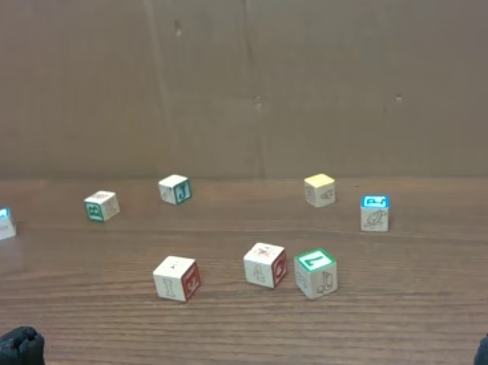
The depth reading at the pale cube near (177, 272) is 15.7 inches.
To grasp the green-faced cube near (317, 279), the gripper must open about 1.4 inches.
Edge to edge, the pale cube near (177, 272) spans 1.7 inches.
